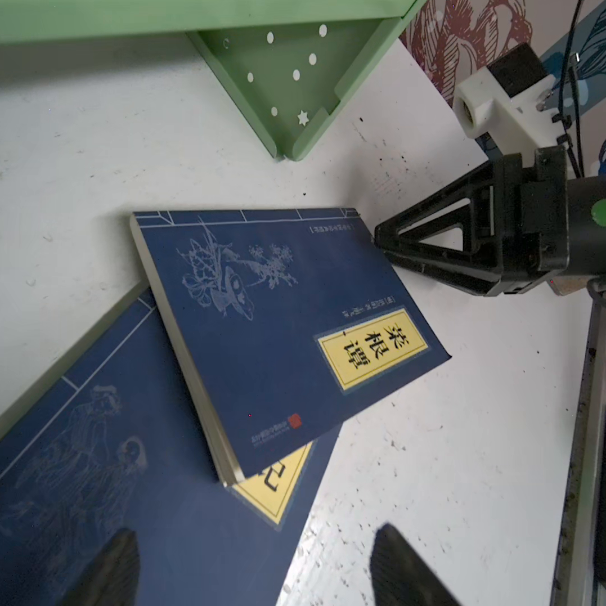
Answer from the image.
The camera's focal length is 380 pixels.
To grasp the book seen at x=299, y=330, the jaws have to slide right.
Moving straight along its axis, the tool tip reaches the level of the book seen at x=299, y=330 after 12 cm.
